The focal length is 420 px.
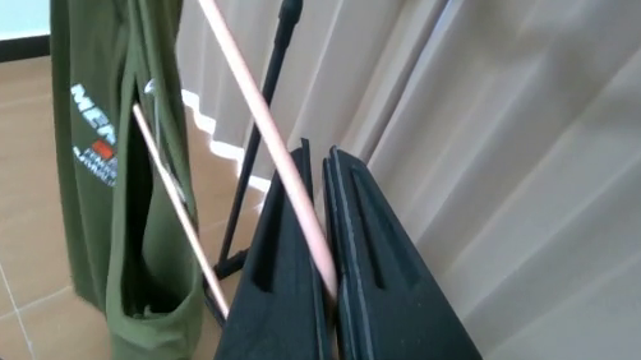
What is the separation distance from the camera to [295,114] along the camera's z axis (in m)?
1.000

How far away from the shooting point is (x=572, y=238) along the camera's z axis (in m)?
0.699

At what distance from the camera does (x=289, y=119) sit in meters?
1.033

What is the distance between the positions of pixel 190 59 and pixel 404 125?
80.9 cm

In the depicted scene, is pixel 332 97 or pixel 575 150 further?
pixel 332 97

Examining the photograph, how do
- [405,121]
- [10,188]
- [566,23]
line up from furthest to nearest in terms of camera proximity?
[10,188]
[405,121]
[566,23]

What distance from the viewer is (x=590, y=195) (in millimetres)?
651

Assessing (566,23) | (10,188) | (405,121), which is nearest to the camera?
(566,23)

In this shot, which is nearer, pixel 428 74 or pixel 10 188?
pixel 428 74

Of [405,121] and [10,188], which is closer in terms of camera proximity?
[405,121]

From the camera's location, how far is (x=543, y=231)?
727mm

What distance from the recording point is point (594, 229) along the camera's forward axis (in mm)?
671

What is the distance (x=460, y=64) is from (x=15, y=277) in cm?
118.2

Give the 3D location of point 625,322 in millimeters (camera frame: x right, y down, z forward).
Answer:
(491, 231, 704)

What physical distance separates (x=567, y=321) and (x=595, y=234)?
198mm

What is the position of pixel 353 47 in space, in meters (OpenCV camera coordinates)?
(0.061, -0.255, 0.807)

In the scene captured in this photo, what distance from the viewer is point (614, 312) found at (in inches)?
27.86

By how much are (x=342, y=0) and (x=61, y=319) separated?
3.292ft

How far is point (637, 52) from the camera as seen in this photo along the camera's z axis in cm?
53.5

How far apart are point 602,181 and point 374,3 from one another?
1.495 ft

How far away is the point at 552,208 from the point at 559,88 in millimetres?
201

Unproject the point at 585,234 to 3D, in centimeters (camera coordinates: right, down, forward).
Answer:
(41.8, 8.6, 68.6)

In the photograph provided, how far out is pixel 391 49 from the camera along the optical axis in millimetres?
754
